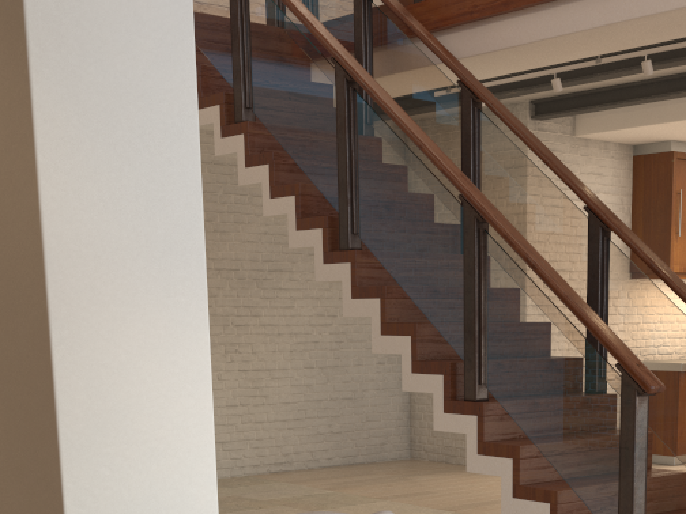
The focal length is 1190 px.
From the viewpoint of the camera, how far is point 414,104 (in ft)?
25.3

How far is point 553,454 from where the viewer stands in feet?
17.9

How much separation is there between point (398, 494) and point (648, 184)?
379cm

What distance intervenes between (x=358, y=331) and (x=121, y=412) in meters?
7.84

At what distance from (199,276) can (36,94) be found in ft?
1.90

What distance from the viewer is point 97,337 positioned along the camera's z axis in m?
3.15

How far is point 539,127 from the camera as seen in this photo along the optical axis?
33.6 ft

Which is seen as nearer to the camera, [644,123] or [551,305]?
[551,305]

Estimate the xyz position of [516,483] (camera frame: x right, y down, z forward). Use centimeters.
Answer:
(81, 104, 557)

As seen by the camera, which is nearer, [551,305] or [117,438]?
[117,438]

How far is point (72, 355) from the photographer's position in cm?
311

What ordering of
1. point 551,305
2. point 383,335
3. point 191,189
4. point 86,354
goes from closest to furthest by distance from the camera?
point 86,354
point 191,189
point 551,305
point 383,335

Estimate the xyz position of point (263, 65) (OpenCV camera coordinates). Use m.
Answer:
(-0.43, -1.04, 7.40)

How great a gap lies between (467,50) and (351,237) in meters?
1.68

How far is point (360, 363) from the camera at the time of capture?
1097 centimetres

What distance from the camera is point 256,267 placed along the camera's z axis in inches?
409

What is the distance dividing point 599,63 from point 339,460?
14.9 feet

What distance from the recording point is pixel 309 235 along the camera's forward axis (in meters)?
6.95

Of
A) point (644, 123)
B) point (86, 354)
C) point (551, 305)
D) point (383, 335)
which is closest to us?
point (86, 354)

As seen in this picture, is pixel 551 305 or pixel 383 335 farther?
pixel 383 335

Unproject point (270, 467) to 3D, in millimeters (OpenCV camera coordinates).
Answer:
(-652, 1778, 10336)

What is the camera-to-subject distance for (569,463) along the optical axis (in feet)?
17.6

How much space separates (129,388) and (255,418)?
7.15 metres
